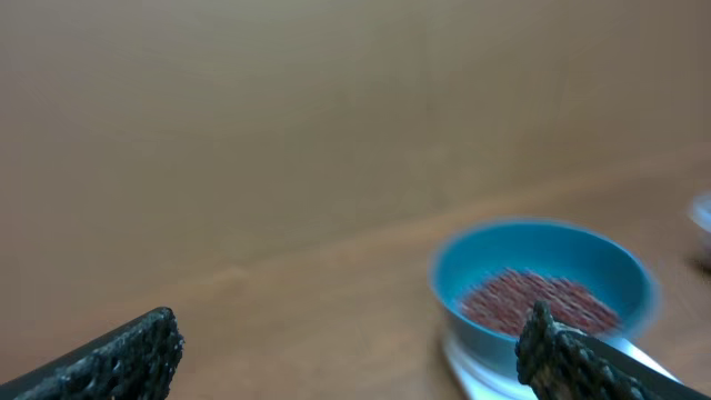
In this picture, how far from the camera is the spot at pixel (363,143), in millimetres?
About 590 mm
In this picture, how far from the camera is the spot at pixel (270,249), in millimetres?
About 612 mm
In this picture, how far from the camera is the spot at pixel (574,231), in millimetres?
About 344 mm
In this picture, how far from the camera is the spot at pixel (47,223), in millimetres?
About 512 mm
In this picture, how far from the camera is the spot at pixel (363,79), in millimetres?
About 555 mm
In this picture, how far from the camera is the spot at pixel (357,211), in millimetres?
About 629 mm
